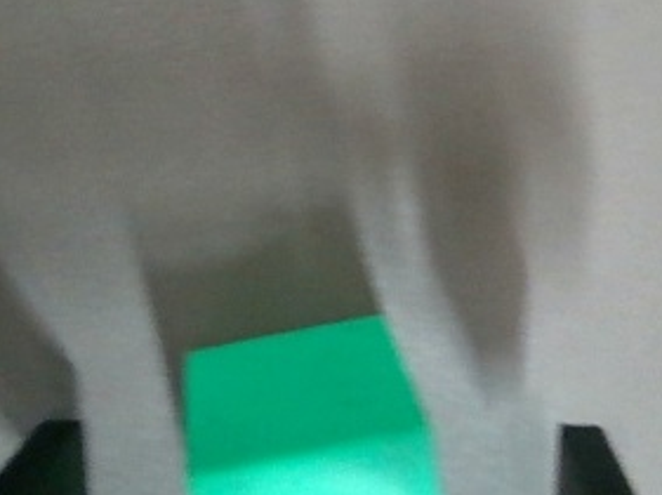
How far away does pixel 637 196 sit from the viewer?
0.516 ft

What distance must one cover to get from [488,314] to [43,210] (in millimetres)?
77

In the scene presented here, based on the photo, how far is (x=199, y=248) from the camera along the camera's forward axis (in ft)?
0.500

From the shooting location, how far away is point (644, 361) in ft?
0.560

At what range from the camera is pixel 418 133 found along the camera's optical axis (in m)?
0.149

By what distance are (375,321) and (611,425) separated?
5.4 centimetres

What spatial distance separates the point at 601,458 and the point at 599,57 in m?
0.063

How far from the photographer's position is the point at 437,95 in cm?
14.6

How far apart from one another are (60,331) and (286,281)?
38mm

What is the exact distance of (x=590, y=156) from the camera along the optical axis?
0.153 metres

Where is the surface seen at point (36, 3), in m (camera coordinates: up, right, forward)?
(0.036, -0.044, 0.134)

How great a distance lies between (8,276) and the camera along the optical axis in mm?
151

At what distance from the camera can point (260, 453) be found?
12.8 centimetres

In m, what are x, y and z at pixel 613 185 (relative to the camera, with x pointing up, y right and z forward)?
(0.011, 0.049, 0.156)

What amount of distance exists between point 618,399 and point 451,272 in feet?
0.144

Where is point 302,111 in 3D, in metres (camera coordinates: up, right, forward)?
(0.022, -0.004, 0.145)

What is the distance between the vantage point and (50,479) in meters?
0.143

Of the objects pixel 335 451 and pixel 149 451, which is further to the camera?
pixel 149 451

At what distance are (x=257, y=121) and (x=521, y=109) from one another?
4.3 centimetres
